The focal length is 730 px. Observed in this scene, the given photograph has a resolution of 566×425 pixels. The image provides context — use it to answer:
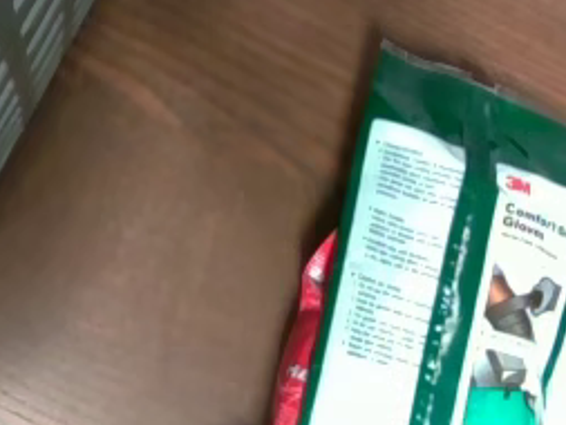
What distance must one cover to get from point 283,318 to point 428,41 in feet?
0.589

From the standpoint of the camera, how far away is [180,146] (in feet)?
1.269

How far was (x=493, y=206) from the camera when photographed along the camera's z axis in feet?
1.212

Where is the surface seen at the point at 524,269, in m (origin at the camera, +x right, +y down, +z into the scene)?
(0.120, 0.027, 0.372)

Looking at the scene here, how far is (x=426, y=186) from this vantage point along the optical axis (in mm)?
366

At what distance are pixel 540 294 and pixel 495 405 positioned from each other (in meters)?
0.060

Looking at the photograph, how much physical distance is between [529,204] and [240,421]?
18.4 centimetres

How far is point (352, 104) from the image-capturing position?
1.338ft

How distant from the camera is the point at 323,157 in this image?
0.402 metres

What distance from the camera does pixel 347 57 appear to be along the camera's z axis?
1.346 ft

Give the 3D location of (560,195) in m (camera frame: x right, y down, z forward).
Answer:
(0.144, -0.010, 0.386)

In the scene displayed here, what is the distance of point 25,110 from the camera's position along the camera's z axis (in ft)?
1.012

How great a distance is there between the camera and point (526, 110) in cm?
39.9

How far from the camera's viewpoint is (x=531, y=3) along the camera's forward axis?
43.7 centimetres

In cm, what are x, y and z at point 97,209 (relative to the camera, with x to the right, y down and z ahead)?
(-9.7, -0.2, 37.5)

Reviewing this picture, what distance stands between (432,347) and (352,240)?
0.063 metres

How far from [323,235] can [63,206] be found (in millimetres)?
138

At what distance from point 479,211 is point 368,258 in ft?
0.206
